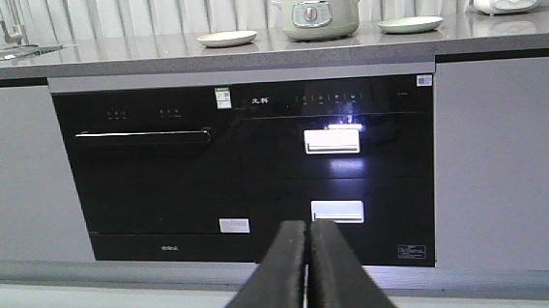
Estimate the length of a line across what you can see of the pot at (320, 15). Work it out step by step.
True size ≈ 23.0 cm
Opposite edges: (282, 19), (358, 12)
Size in the image = sqrt((358 - 282)^2 + (19 - 12)^2) = 76 px
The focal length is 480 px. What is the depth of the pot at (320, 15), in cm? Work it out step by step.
Depth = focal length * true size / size in the image = 480 * 23.0 / 76 = 145.3 cm
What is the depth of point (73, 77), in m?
1.478
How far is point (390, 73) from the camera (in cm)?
132.1
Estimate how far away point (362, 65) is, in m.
1.322
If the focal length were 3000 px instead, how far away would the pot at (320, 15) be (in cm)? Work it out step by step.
Depth = focal length * true size / size in the image = 3000 * 23.0 / 76 = 907.9 cm
